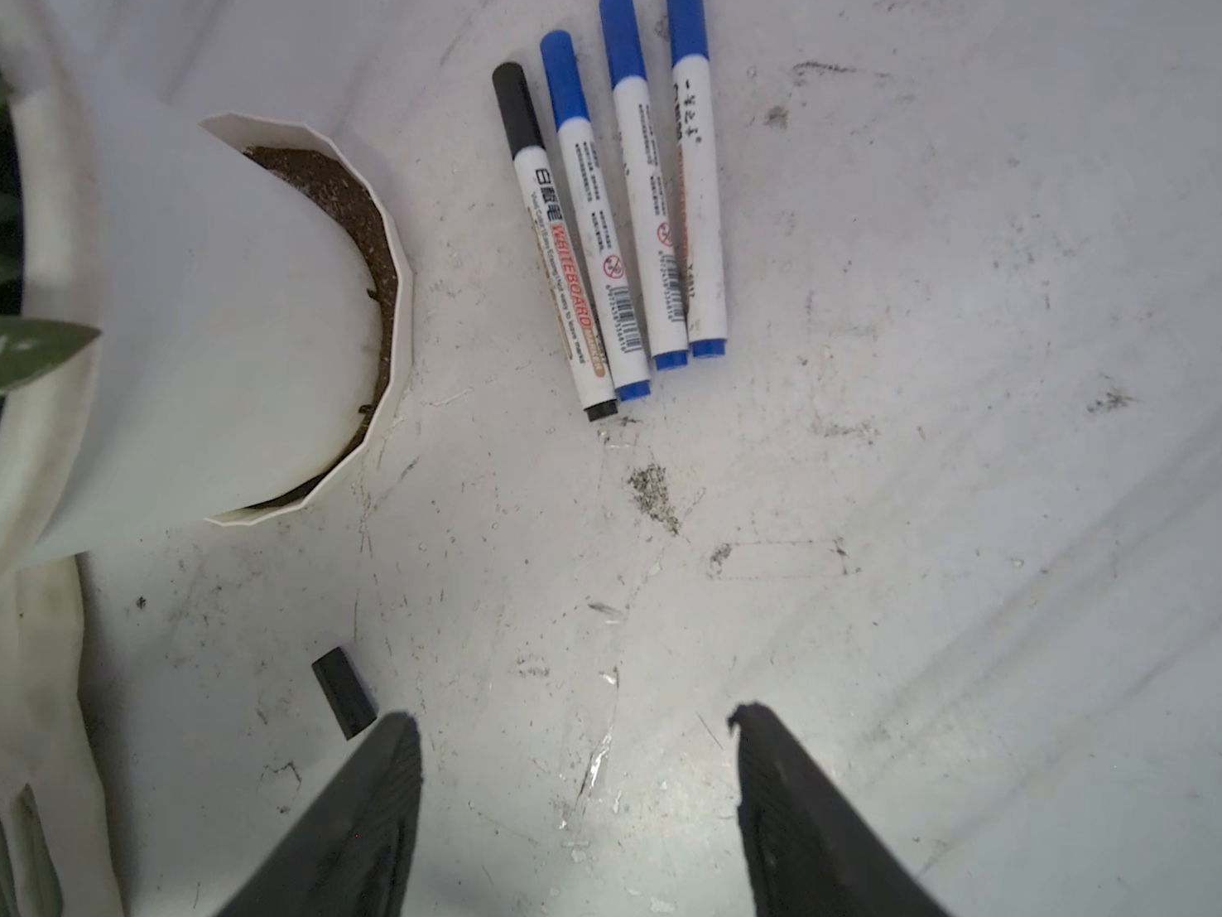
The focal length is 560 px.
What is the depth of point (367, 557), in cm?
24.6
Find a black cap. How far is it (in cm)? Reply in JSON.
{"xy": [511, 87], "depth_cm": 21.9}
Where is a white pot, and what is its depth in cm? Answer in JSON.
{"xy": [202, 411], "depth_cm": 15.3}
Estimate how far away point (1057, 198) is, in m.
0.19
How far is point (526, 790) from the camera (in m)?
0.23
